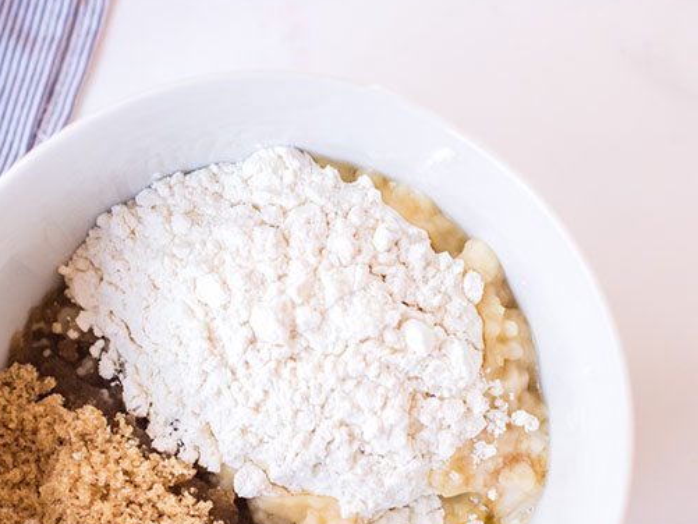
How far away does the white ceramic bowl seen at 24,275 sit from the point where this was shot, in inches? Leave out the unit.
18.8
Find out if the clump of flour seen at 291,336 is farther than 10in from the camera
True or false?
True
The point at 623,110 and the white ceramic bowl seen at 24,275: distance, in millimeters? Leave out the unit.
216
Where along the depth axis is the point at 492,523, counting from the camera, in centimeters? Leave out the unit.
49.4
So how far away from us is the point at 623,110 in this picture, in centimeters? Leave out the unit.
54.1
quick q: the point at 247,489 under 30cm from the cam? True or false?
False
